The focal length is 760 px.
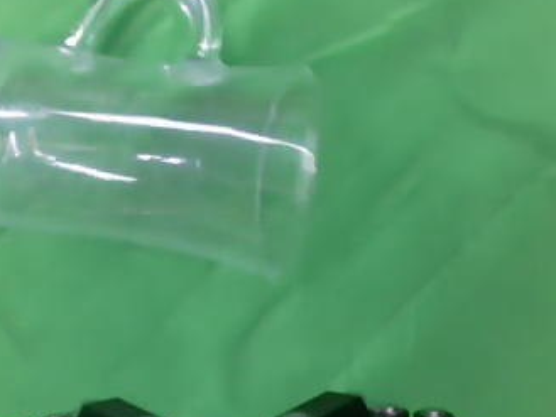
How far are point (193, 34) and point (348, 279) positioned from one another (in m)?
0.148

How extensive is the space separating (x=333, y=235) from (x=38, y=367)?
15.7cm

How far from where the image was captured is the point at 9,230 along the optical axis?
1.112ft

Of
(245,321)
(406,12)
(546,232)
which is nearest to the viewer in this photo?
(406,12)

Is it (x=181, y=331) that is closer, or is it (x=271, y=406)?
(x=181, y=331)

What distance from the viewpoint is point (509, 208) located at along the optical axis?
0.407m

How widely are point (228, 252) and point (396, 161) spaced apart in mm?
95

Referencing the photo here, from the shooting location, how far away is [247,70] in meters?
0.342

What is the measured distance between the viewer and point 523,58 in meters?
0.381

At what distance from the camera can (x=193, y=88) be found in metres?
0.334

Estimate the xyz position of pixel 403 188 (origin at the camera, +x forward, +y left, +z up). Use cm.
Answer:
(38.7, -6.3, 1.0)

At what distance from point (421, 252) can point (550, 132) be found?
0.089 meters

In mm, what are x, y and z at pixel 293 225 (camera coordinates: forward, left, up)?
(368, -7, -8)

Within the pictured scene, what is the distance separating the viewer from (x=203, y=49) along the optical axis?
33.5cm

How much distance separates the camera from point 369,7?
0.351 metres

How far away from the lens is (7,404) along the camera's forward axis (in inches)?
14.31

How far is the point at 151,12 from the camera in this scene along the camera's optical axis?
1.066ft

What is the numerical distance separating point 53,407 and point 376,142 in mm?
204

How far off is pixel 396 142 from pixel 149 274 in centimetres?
13.6

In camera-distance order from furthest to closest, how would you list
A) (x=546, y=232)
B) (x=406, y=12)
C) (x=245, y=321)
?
(x=546, y=232)
(x=245, y=321)
(x=406, y=12)

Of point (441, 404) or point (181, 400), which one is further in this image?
point (441, 404)

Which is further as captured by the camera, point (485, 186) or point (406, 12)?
point (485, 186)

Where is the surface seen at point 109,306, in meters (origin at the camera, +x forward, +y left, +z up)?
(0.363, 0.081, -0.047)
